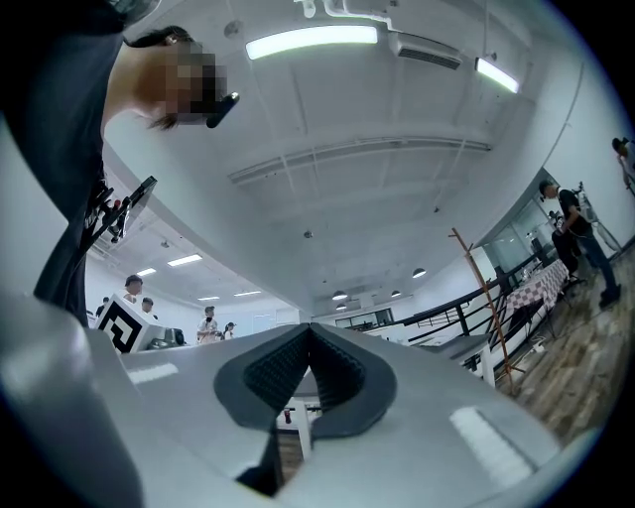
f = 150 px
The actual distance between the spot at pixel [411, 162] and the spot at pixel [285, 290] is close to 4.30 meters.
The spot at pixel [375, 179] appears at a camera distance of 2.84 meters.
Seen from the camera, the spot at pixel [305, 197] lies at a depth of 3.08 meters.
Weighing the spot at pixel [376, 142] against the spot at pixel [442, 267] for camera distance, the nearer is the spot at pixel [376, 142].
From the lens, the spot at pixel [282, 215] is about 3.38 meters away.
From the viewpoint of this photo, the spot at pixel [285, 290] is 4.03 meters away.
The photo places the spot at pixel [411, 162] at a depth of 2.50 meters.
